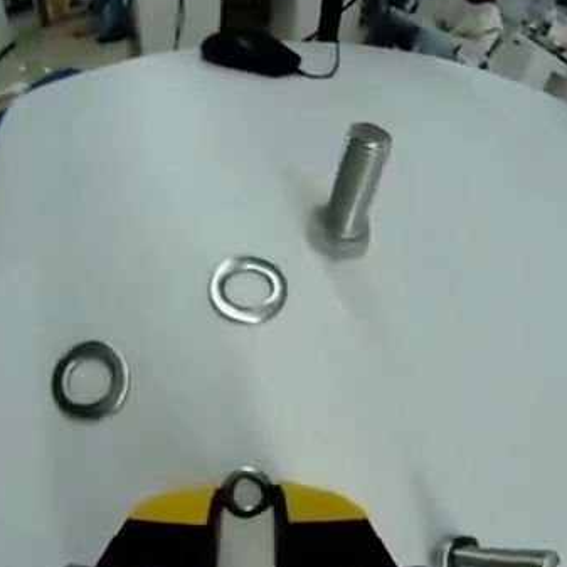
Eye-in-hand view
### Would a 0.62 in slot accommodate the silver metal washer near x=259, y=313 widthwise? True or false?
False.

### Distance from camera: which is greater, the small washer near x=95, y=349 or the black computer mouse?
The black computer mouse is further.

### What's the length of the vector from the silver metal washer near x=259, y=313 to the small washer near x=95, y=349 (inches)?
Best guess: 2.9 in.

### distance from camera to the silver metal washer near x=259, y=313 (inches)?
I'd say 6.2 in.

